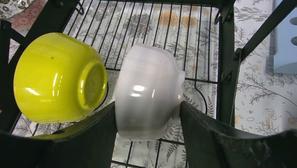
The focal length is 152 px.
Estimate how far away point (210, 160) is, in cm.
7.4
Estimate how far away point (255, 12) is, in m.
0.284
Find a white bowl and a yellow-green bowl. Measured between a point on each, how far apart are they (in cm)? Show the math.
White bowl: at (148, 91), depth ≈ 12.3 cm
Yellow-green bowl: at (56, 77), depth ≈ 14.1 cm
Gap in the image plane ≈ 8.8 cm
Depth gap = 14.1 - 12.3 = 1.8 cm
Straight-line distance = √(gap in the image plane² + depth gap²) = √(8.8² + 1.8²) = 9.0 cm
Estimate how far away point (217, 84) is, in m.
0.209
